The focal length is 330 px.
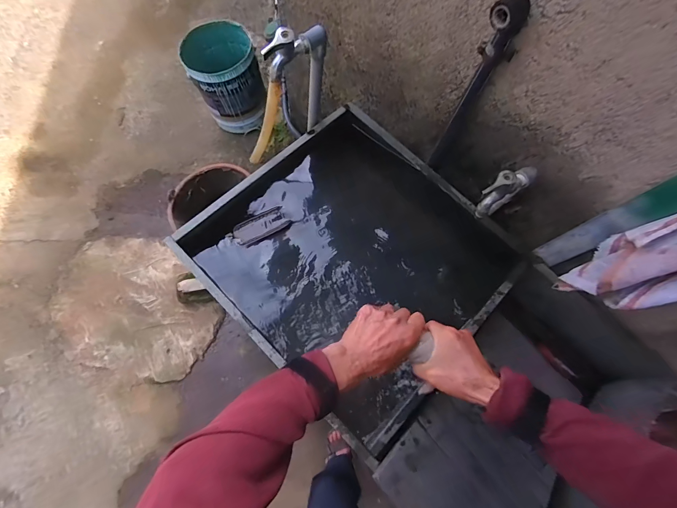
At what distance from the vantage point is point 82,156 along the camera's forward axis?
155.1 cm

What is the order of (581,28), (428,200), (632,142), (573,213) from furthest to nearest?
(428,200), (573,213), (632,142), (581,28)

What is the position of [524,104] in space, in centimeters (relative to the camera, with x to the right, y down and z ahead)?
(30.9, -24.8, 54.6)

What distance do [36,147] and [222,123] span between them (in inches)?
36.63

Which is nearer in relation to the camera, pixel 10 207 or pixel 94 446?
pixel 94 446

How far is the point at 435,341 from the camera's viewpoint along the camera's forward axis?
0.435 m

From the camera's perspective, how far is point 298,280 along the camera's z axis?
0.696 metres

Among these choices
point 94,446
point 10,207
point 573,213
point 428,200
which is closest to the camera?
point 573,213

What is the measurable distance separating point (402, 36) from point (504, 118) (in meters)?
0.249

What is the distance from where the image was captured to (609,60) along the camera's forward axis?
42.8cm

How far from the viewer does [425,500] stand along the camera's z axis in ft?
1.789

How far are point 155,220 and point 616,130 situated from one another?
1540mm

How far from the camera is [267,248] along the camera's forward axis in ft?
2.379

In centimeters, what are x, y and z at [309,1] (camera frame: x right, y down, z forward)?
(-6.6, -57.0, 74.2)

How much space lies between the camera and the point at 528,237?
2.364 ft

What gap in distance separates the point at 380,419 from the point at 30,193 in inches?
70.01

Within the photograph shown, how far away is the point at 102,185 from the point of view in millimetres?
1482

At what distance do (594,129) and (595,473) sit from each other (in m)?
0.457

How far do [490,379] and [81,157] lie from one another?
1.905 m

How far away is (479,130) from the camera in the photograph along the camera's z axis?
2.126 feet

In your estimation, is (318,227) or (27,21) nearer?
(318,227)

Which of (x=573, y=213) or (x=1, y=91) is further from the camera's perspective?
(x=1, y=91)

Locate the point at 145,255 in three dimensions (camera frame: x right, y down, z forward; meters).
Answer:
(-0.814, 0.008, 1.387)
